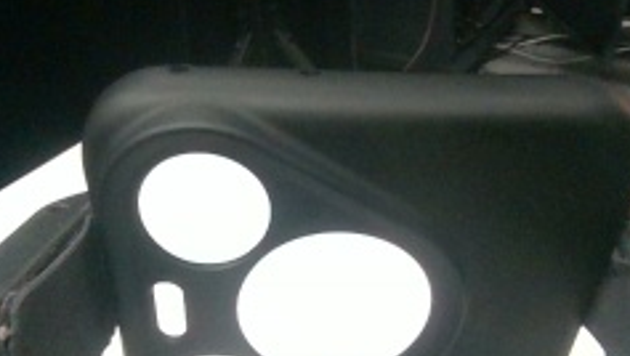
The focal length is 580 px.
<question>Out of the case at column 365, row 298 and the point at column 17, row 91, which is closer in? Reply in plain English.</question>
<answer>the case at column 365, row 298</answer>
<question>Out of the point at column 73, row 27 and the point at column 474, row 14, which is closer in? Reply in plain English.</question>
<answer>the point at column 73, row 27</answer>
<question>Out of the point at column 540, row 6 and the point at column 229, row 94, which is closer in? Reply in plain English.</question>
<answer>the point at column 229, row 94</answer>
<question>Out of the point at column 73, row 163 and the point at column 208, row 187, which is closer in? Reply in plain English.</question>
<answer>the point at column 208, row 187</answer>
